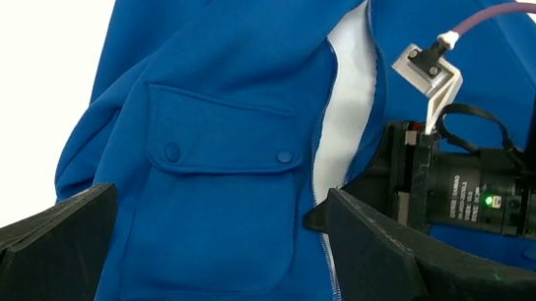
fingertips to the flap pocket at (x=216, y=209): 18.7 centimetres
